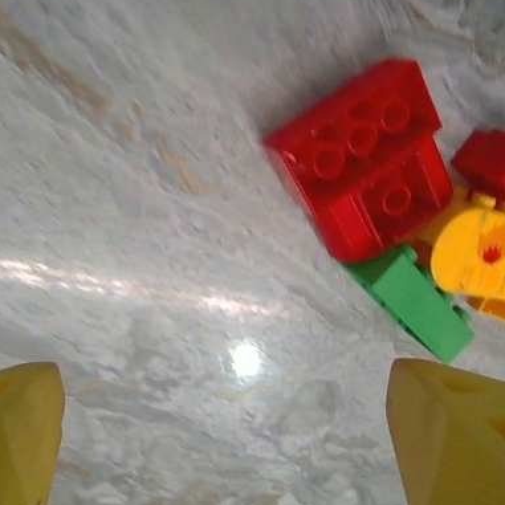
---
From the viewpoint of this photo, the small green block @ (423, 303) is 21.8 cm away.
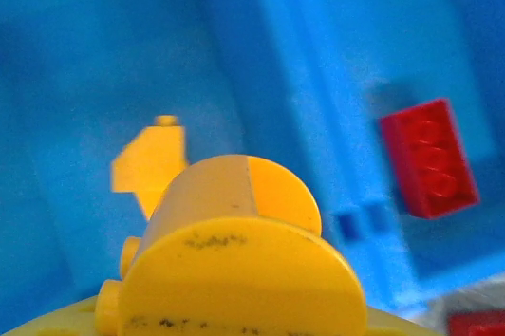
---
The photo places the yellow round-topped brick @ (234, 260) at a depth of 5.2 cm.
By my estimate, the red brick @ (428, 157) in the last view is 21.3 cm from the camera.
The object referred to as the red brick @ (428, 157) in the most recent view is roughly 6.4 cm long.
